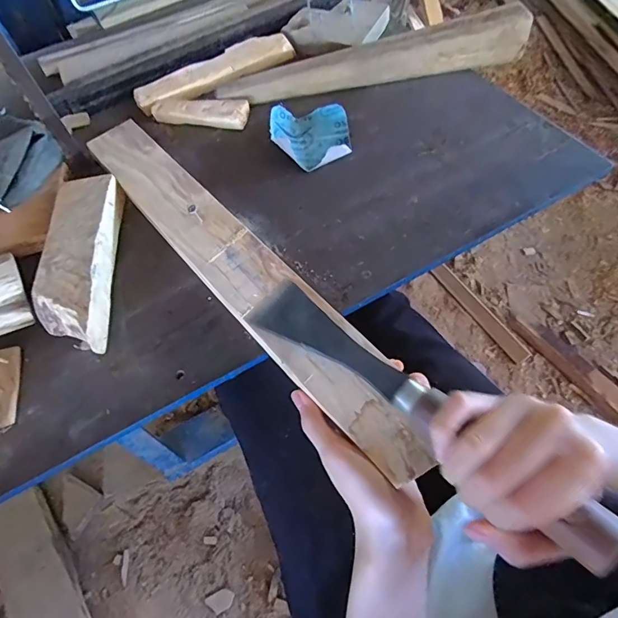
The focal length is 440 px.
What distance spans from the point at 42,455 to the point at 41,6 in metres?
0.865

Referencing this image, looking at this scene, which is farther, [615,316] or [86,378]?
[615,316]

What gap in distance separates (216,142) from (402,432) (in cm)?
38.6

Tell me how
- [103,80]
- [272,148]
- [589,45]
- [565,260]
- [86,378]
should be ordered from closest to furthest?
1. [86,378]
2. [272,148]
3. [103,80]
4. [565,260]
5. [589,45]

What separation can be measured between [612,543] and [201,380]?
0.275 metres

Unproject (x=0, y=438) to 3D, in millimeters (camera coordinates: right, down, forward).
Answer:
(-234, 98, 338)

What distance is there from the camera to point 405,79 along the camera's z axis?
52.6 cm

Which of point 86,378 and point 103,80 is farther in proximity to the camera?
point 103,80

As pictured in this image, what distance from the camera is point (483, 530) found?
0.235 metres

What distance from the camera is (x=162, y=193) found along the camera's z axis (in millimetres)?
437

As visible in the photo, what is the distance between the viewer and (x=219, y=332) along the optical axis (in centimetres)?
37.3

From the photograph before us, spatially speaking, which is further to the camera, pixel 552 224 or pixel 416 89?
pixel 552 224

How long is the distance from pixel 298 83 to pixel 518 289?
3.202 ft

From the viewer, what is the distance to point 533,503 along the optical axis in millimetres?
218

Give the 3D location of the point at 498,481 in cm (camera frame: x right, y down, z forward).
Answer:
(9.6, 8.7, 22.4)

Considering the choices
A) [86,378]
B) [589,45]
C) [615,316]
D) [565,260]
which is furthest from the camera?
[589,45]

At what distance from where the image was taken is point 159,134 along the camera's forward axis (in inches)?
20.82

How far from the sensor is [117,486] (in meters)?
1.044

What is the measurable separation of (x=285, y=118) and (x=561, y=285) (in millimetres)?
1069

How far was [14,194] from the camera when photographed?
44.9 centimetres

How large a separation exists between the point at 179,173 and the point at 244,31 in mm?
280

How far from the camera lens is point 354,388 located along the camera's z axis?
310mm

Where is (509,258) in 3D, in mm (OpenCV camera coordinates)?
(601, -152, 1334)
